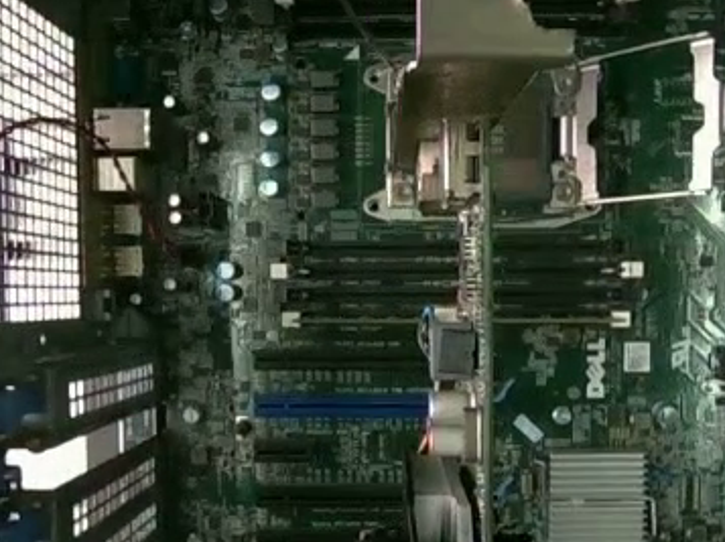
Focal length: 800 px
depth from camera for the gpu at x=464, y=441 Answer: approx. 14.7 cm
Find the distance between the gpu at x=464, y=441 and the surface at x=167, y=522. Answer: approx. 25.4 cm
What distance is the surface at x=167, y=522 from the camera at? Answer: approx. 36.2 cm
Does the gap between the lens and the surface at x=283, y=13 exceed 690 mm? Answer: no
